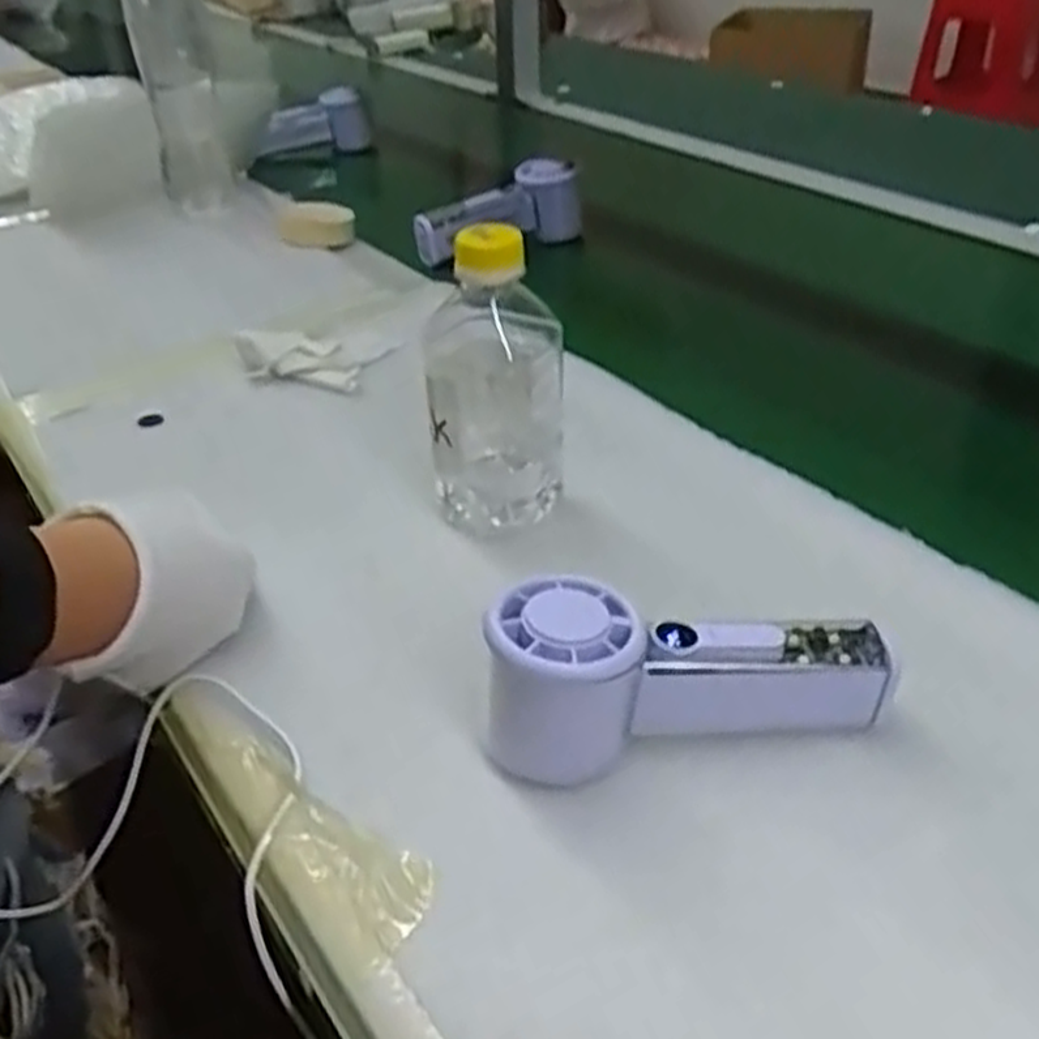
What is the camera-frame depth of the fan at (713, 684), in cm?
39.0
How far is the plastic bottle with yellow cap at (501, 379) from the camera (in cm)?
49.5
